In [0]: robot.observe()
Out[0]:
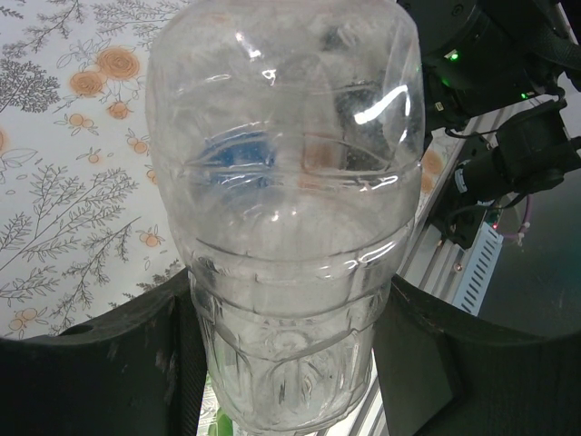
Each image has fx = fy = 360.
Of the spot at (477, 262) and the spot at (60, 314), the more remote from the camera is the spot at (477, 262).
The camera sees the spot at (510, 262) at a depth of 49.7 cm.
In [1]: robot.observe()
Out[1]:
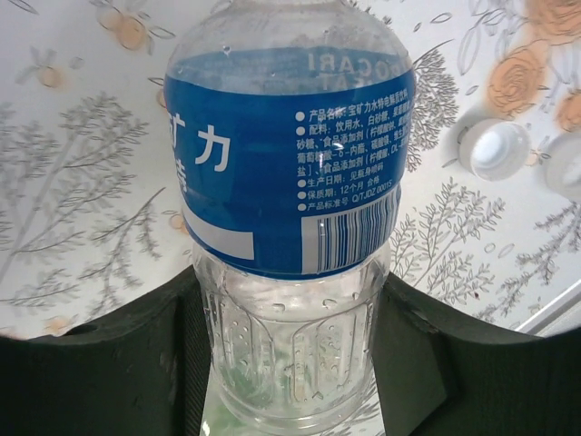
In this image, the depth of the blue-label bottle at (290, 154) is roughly 7.2 cm.
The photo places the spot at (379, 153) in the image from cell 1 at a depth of 7.9 cm.
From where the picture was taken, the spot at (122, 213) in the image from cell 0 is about 32.0 cm away.
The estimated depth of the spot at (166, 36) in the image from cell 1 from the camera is 15.5 cm.
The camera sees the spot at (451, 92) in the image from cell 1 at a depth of 17.4 cm.
